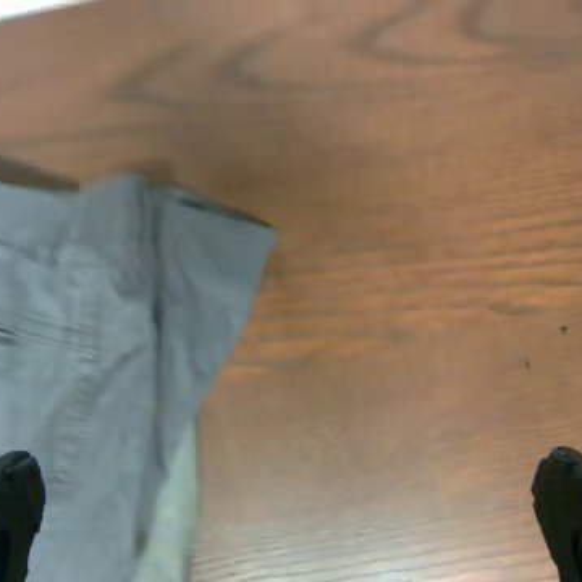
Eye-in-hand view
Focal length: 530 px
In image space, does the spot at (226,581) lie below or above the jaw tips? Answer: below
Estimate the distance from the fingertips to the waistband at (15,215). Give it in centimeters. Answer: about 31.7 cm
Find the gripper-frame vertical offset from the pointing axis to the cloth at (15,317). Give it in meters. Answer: 0.077 m down
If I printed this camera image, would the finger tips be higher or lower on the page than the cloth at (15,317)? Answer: lower
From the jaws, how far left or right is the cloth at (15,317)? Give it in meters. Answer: 0.162 m to the left
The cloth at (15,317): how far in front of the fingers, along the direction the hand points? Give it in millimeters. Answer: about 200 mm
